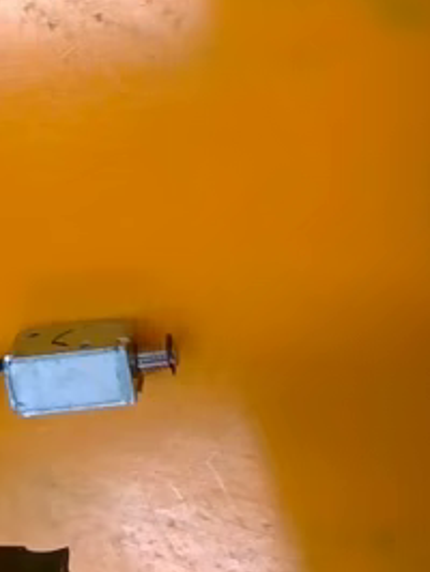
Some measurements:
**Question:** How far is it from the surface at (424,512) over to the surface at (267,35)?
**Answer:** My estimate is 9.4 cm.

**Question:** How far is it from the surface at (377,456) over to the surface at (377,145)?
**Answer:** My estimate is 5.9 cm.

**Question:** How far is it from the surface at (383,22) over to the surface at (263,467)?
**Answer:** My estimate is 8.4 cm.

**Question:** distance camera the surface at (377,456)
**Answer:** I'd estimate 15.9 cm.

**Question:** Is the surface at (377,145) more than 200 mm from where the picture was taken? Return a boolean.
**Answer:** False

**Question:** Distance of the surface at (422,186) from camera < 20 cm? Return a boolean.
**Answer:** True

